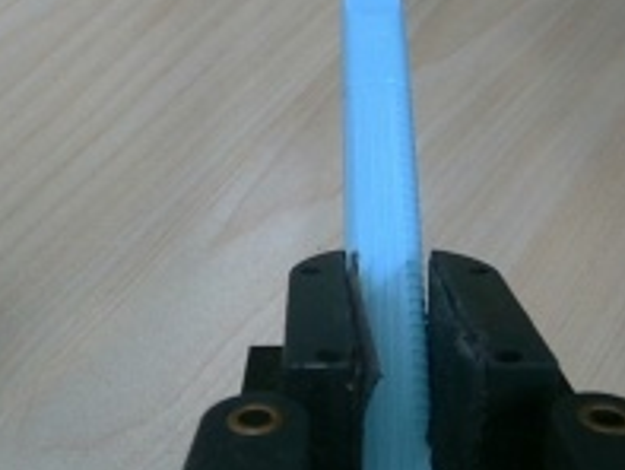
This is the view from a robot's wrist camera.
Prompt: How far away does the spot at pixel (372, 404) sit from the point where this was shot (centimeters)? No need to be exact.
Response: 9 cm

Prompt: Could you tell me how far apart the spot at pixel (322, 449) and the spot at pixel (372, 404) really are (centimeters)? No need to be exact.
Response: 2 cm

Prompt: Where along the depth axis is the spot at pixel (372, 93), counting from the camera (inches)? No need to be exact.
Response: 4 in

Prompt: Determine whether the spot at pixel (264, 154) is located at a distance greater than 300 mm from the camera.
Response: no

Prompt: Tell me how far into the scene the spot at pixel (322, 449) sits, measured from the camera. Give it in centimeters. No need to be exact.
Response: 7 cm

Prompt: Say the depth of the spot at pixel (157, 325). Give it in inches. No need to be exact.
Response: 7 in

